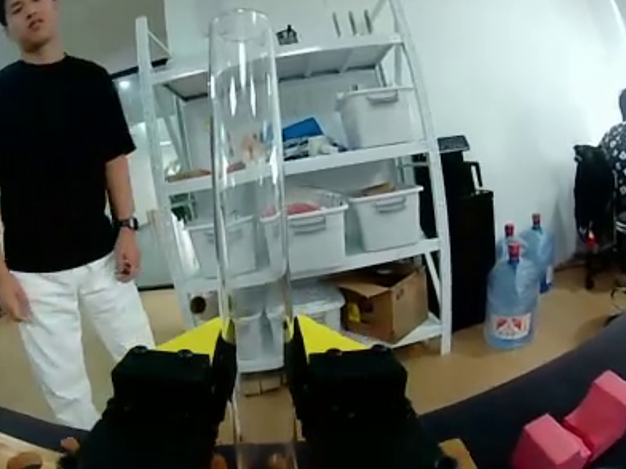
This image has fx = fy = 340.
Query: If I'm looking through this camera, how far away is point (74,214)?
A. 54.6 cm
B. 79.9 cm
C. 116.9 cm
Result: B. 79.9 cm
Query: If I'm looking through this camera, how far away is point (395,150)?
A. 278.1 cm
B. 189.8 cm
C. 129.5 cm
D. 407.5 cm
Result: C. 129.5 cm
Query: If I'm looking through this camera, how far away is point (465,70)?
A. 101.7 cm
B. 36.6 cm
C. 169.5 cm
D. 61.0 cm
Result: C. 169.5 cm
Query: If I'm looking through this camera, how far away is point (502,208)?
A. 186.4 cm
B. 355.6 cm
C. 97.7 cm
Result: A. 186.4 cm
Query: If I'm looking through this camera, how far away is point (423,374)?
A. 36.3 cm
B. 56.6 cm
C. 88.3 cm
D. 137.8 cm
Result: D. 137.8 cm
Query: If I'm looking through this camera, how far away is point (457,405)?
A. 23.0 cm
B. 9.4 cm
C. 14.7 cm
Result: A. 23.0 cm
